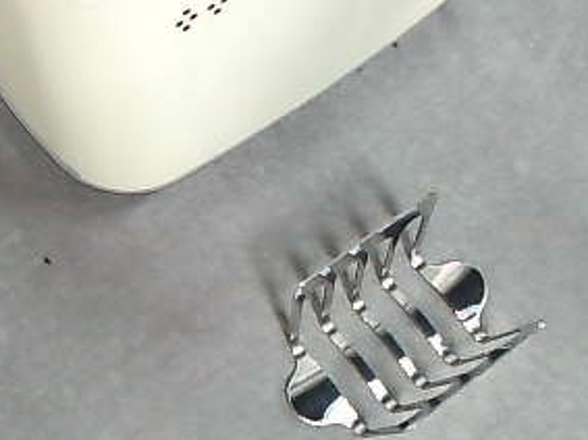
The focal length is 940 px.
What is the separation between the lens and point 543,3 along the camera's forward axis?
1.781ft

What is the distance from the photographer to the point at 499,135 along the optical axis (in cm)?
50.8

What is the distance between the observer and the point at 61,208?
468 mm

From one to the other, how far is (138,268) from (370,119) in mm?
146

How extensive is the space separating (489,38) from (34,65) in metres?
0.263

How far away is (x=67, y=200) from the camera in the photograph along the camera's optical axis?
47.0 centimetres

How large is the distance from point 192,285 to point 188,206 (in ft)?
0.138

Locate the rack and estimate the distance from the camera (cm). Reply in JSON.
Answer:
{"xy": [397, 345], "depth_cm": 45.7}

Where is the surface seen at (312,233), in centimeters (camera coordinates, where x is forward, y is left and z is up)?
(47.5, -0.9, -0.7)

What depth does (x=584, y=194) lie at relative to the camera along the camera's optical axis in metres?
0.499

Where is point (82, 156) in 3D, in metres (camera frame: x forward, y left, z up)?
(0.427, 0.096, 0.029)

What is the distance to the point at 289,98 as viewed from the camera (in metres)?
0.469

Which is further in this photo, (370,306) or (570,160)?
(570,160)

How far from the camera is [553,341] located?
1.526ft

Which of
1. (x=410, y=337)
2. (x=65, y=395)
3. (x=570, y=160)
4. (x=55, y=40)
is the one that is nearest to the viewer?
(x=55, y=40)

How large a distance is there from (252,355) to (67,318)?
3.58 inches

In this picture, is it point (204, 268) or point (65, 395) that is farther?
point (204, 268)

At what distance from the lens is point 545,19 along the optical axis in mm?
539
